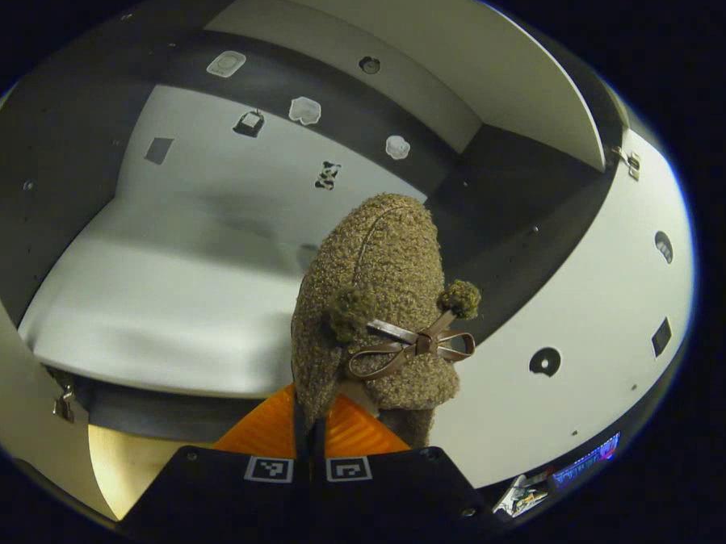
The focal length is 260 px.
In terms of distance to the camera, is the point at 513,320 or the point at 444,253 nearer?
the point at 513,320

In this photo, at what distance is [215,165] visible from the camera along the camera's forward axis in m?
0.274

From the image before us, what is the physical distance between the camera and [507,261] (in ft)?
1.089

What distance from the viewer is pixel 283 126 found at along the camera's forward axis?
0.893 feet

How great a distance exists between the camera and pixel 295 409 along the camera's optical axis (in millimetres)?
99

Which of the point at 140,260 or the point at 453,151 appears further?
the point at 453,151

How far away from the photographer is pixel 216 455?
5.2cm

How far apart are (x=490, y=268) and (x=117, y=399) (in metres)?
0.553

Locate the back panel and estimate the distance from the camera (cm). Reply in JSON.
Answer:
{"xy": [245, 178], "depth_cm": 30.6}

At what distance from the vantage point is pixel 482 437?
0.749 feet

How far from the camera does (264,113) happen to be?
9.81 inches

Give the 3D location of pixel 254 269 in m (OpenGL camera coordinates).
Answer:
(-0.150, 0.004, -0.338)

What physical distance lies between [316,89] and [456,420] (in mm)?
512

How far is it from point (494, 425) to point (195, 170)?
528 millimetres

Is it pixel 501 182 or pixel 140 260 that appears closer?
pixel 140 260

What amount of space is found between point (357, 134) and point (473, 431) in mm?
465

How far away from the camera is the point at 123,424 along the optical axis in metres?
0.155

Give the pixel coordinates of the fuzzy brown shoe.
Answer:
(377, 307)

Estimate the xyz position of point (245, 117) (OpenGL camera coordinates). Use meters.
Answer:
(-0.133, 0.223, -0.243)
